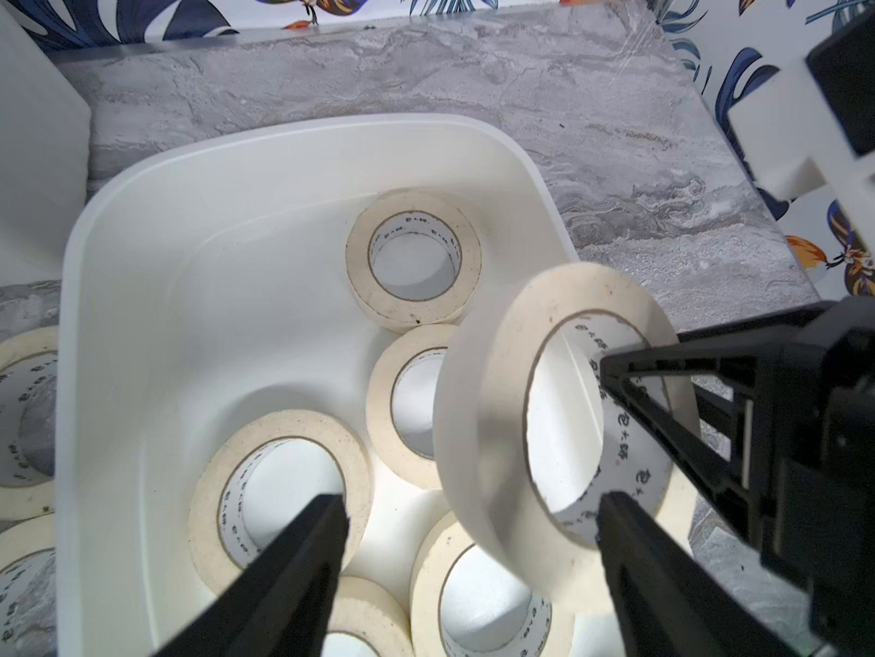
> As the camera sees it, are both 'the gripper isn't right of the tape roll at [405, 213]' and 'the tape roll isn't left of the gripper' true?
no
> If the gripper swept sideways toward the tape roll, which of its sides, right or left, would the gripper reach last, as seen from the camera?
left
